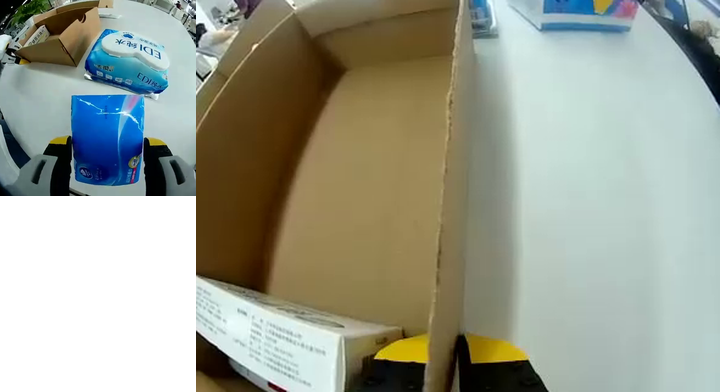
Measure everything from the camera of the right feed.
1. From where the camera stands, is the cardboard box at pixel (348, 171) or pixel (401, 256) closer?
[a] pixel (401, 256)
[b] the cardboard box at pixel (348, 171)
[a] pixel (401, 256)
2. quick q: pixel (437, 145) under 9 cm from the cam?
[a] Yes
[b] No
[b] No
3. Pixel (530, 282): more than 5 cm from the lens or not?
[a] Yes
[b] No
[a] Yes
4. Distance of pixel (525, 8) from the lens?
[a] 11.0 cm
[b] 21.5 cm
[b] 21.5 cm
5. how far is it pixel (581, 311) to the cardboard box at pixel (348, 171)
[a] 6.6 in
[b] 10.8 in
[a] 6.6 in
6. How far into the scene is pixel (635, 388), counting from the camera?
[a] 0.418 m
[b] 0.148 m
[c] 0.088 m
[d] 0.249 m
[c] 0.088 m
